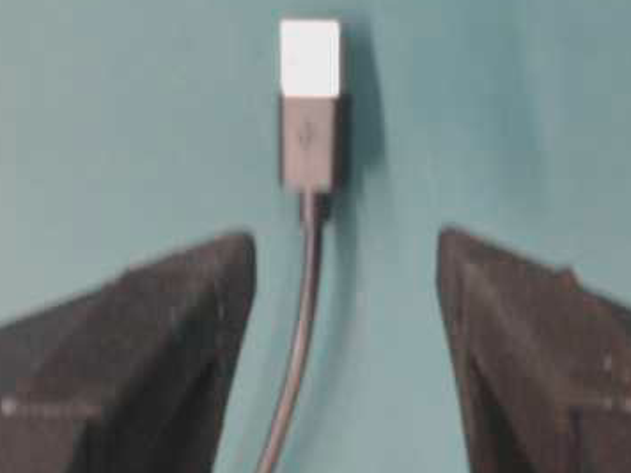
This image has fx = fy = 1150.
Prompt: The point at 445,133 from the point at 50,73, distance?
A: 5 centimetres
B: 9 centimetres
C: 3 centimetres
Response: B

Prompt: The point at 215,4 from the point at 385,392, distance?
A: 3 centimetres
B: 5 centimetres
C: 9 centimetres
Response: C

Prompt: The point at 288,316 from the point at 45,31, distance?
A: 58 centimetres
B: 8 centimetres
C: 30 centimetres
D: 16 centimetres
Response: B

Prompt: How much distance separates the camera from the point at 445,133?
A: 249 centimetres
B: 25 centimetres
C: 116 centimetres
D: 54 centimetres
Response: B

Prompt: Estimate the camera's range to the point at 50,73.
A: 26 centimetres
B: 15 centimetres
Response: A

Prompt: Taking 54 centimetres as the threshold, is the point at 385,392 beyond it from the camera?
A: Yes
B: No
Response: B

